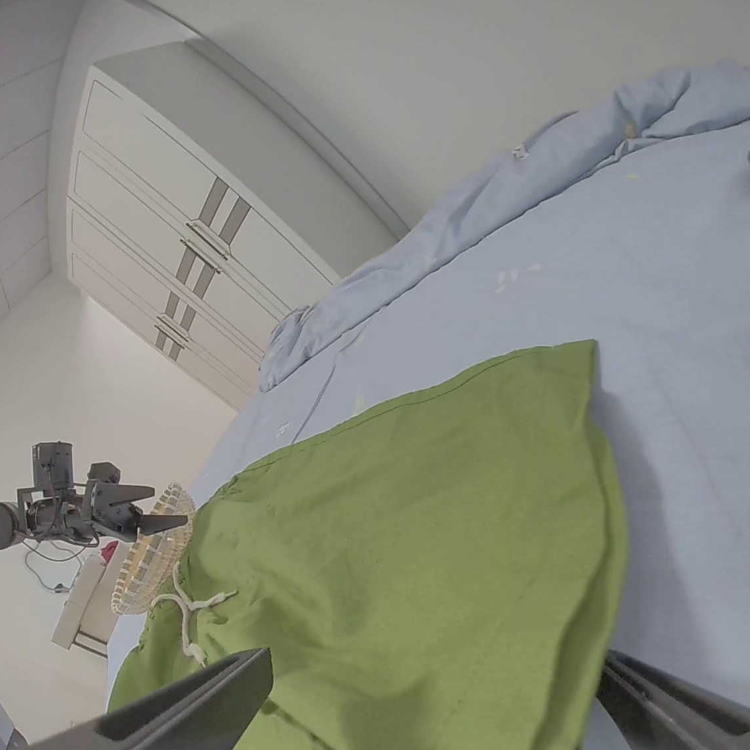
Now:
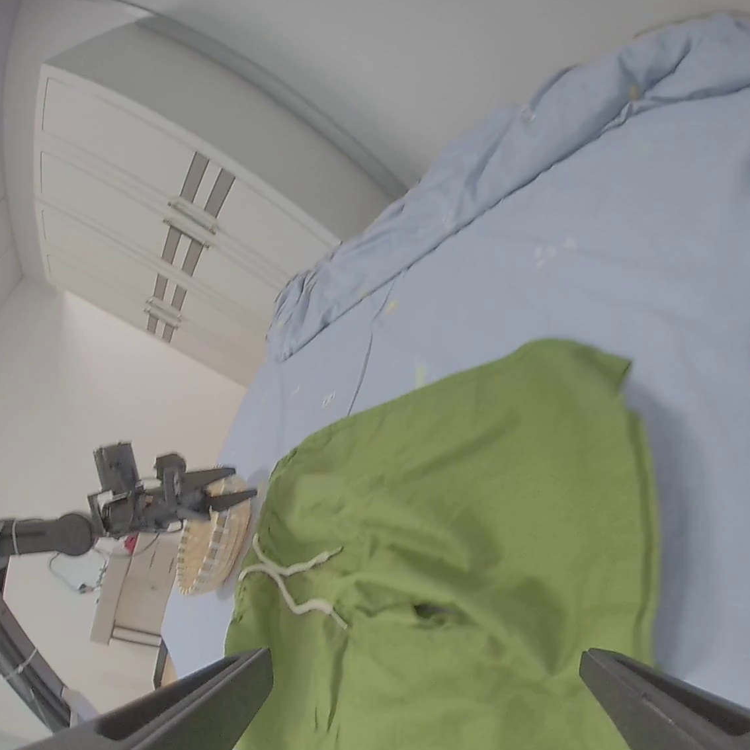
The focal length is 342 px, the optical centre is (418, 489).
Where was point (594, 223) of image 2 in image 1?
[568, 244]
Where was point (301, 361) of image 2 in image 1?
[279, 392]
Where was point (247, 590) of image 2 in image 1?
[154, 619]
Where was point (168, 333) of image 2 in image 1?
[175, 351]
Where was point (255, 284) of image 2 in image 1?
[260, 315]
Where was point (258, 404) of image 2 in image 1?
[235, 431]
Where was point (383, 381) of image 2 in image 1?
[328, 412]
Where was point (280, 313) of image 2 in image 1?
[274, 345]
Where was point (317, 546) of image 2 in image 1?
[220, 584]
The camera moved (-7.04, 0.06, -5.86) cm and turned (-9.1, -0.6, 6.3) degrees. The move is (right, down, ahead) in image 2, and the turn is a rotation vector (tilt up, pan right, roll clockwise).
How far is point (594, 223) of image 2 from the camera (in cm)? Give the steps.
In image 1: (568, 244)
Lens distortion: too large to triangulate
Depth by eye ≈ 27.3 cm
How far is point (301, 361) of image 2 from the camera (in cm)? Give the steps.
In image 1: (279, 392)
Lens distortion: too large to triangulate
Depth by eye ≈ 80.3 cm
